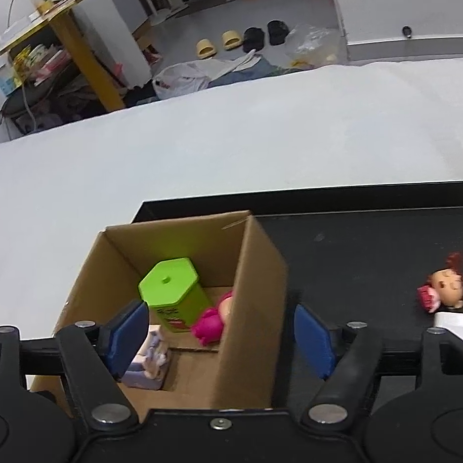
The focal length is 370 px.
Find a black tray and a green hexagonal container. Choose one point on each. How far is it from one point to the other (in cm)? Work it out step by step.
Black tray: at (359, 250), depth ≈ 32.8 cm
Green hexagonal container: at (173, 290), depth ≈ 30.6 cm
Gap in the image plane ≈ 17.2 cm
Depth gap = 32.8 - 30.6 = 2.2 cm
Straight-line distance = √(gap in the image plane² + depth gap²) = √(17.2² + 2.2²) = 17.3 cm
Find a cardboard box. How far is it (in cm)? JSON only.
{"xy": [194, 384], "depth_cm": 29.1}
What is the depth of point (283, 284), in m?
0.29
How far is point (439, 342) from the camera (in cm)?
7.7
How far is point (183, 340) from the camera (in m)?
0.32
